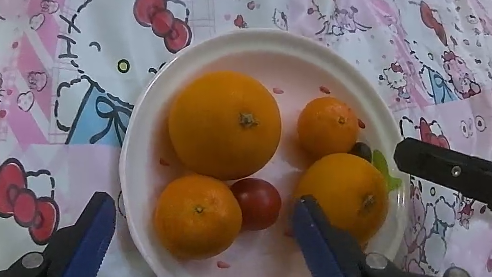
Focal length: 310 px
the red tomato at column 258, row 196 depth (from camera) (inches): 6.7
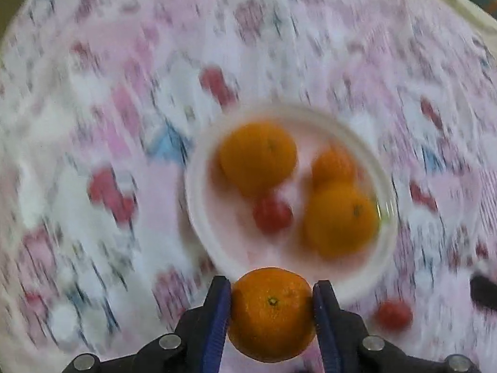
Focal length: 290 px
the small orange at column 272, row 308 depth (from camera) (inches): 4.5
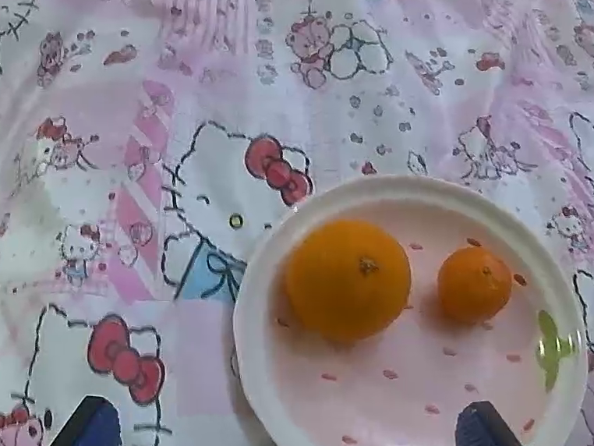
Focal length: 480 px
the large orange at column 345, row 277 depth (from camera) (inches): 9.0
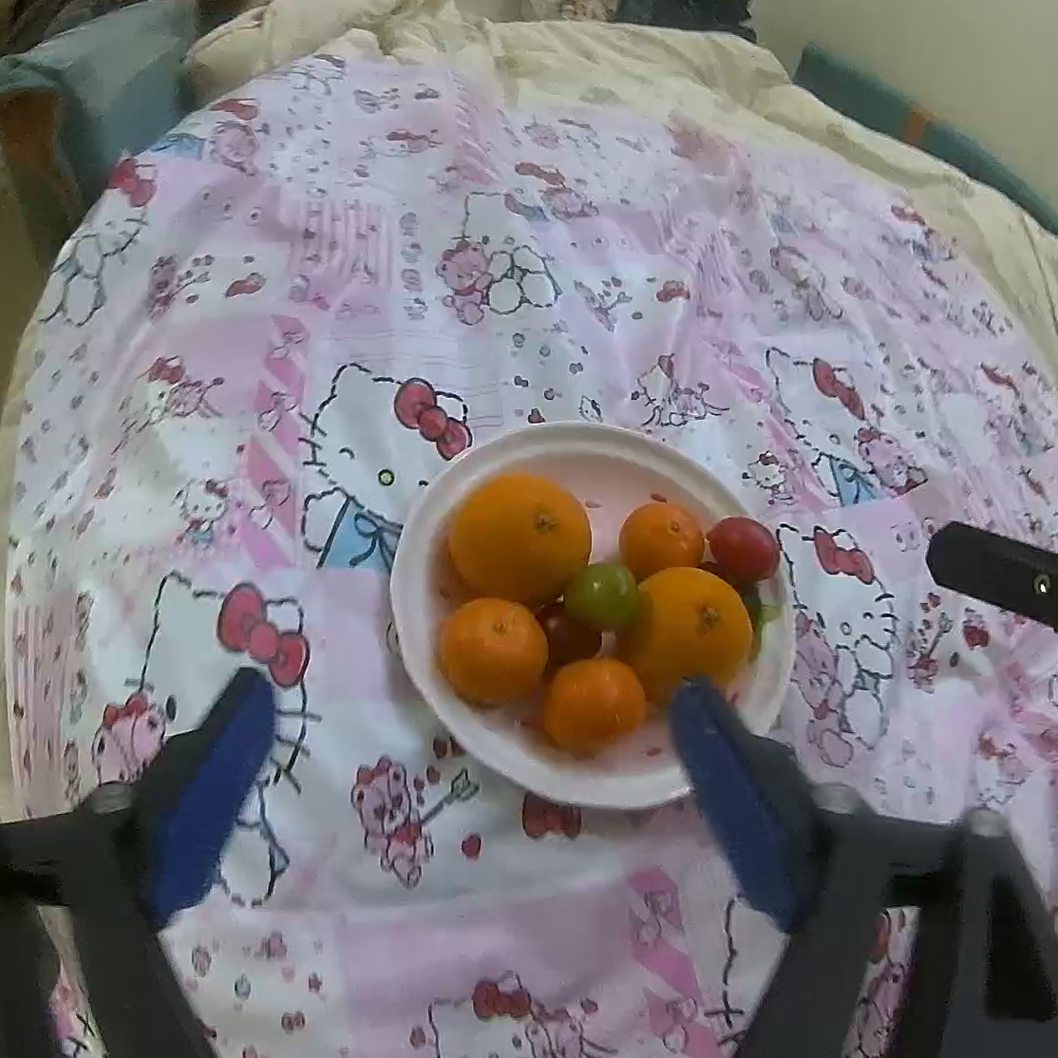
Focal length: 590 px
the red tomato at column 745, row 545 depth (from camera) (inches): 10.5
